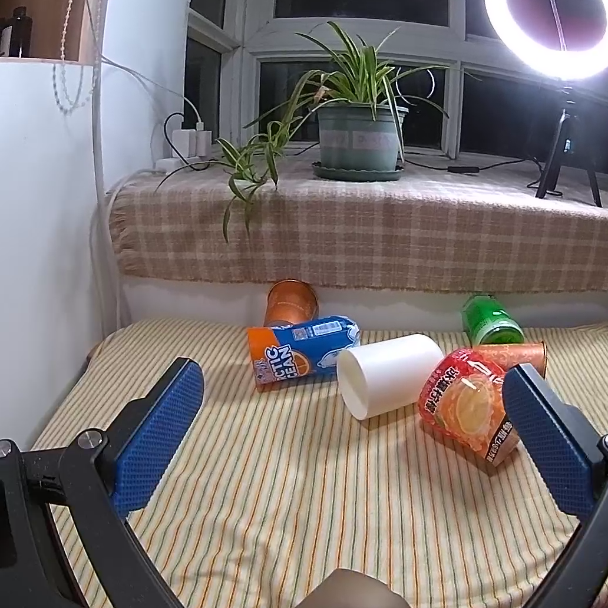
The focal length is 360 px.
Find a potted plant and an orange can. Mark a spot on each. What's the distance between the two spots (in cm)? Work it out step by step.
Potted plant: at (360, 136), depth: about 51.9 cm
Orange can: at (290, 301), depth: about 46.4 cm
Gap in the image plane: about 25.6 cm
Depth gap = 51.9 - 46.4 = 5.5 cm
Distance = sqrt(gap in the image plane^2 + depth gap^2) = sqrt(25.6^2 + 5.5^2) = 26.2 cm
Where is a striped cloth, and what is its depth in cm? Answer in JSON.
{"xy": [290, 484], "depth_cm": 26.6}
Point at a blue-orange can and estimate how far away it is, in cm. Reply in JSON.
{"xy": [303, 352], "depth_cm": 37.6}
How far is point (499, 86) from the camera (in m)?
1.091
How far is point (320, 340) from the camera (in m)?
0.384
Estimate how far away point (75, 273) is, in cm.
40.9
